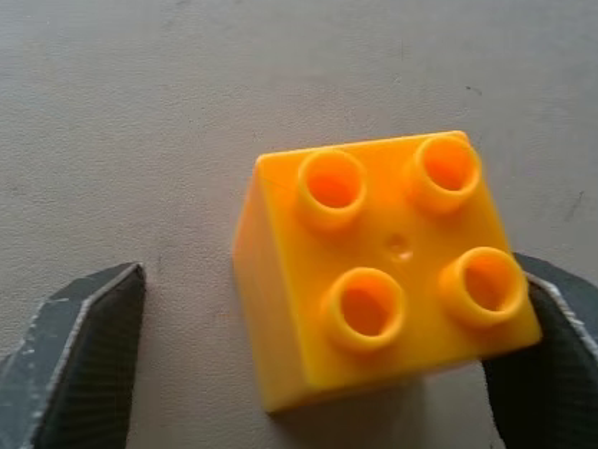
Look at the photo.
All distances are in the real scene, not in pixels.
Please give distance of the spot at pixel 245,324 from the spot at pixel 294,10. A rough figure will do.
Just about 3 in.
What's the camera depth reading for the spot at pixel 354,12? A rough figure will do.
It's 5 in away.
Depth to the spot at pixel 114,164, please. A rough figure will do.
Close to 4 in.
Please compare the spot at pixel 245,324 and the spot at pixel 102,17 and say which is nearer to the camera.
I'd say the spot at pixel 245,324.
is the spot at pixel 445,5 further away than 10 in from cam
Yes or no?
no
Depth estimate for the spot at pixel 294,10, please. A rough figure will do.
About 5 in.
How far is the spot at pixel 429,108 from me, looking through this camera? A rough figure will do.
5 in from the camera.
